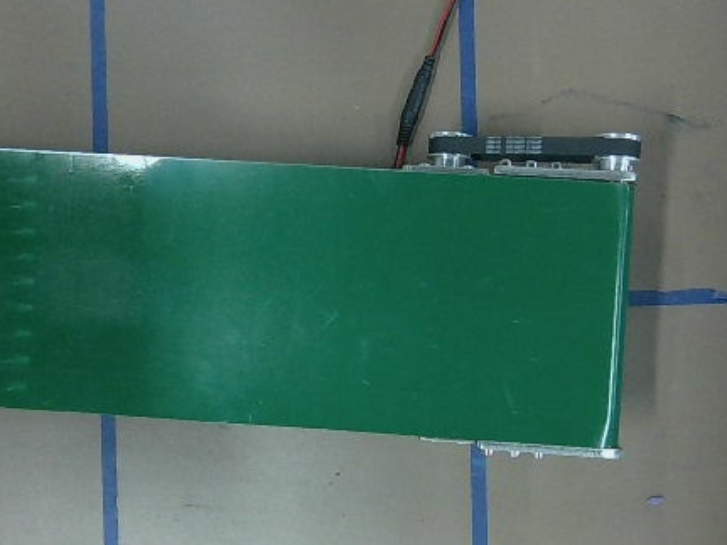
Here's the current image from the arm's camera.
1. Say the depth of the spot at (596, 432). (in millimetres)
424 millimetres, roughly.
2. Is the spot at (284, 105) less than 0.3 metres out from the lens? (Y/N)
N
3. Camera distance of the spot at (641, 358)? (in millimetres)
Approximately 495 millimetres.
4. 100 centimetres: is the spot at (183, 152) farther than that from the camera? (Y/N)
N
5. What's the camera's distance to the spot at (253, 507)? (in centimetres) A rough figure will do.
I'd estimate 52 centimetres.
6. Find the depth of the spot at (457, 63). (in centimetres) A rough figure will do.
It's about 51 centimetres away.
